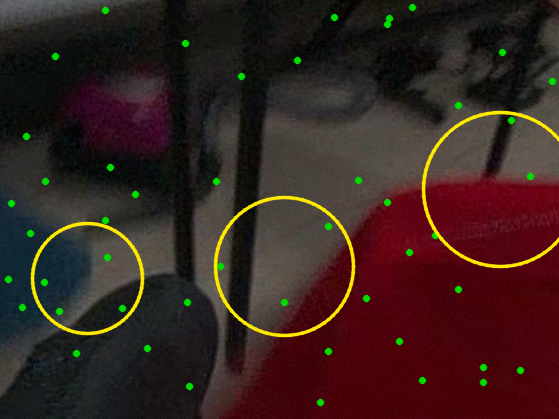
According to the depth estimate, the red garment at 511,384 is 25 centimetres from the camera.
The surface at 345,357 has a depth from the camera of 29 centimetres.
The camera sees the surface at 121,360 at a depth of 8 centimetres.
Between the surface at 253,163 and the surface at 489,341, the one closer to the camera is the surface at 489,341.
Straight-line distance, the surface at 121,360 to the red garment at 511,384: 20 centimetres.
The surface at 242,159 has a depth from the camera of 84 centimetres.
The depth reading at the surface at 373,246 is 27 centimetres.
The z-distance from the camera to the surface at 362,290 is 27 centimetres.
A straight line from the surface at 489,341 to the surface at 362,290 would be 5 centimetres long.
